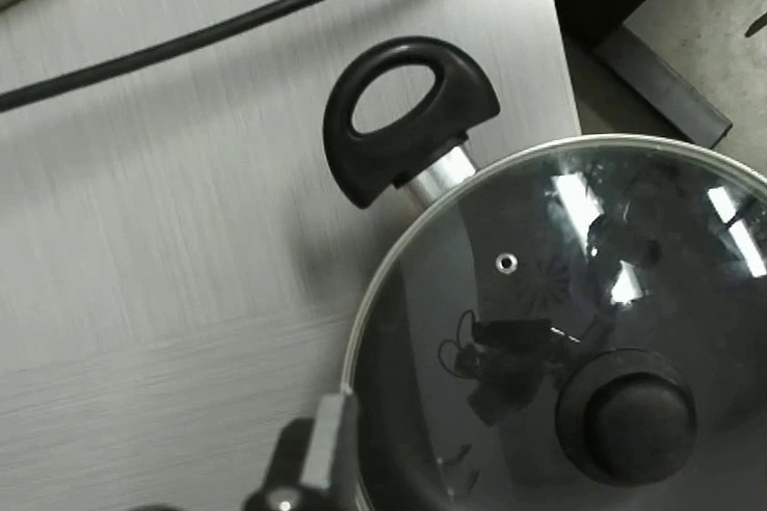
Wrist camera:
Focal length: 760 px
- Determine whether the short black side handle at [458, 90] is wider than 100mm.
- No
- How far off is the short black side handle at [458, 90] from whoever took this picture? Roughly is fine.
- 35cm, roughly.
